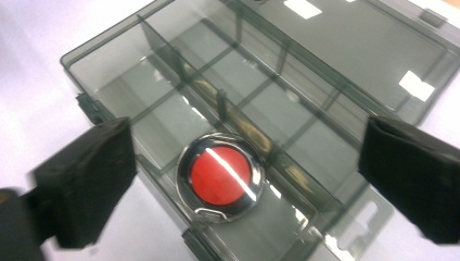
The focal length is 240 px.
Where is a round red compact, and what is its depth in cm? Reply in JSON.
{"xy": [219, 170], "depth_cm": 16.1}
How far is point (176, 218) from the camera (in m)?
0.158
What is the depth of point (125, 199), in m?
0.163
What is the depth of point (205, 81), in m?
0.161
